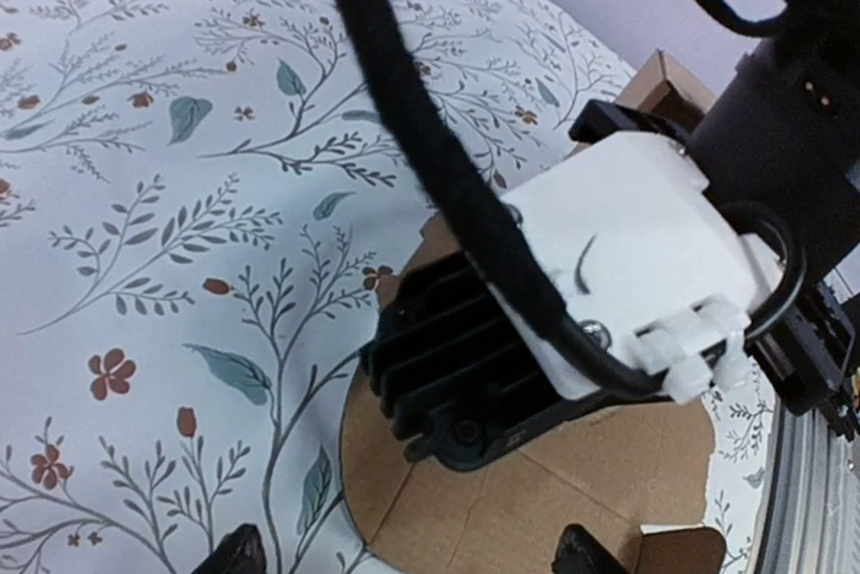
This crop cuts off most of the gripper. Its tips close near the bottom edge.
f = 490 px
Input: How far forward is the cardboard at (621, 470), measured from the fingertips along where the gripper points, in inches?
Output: Something like 3.1 inches.
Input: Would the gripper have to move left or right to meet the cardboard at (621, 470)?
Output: Should be right.
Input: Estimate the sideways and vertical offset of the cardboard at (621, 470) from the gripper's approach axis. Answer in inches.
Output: You'd move 3.5 inches to the right and 2.3 inches down.
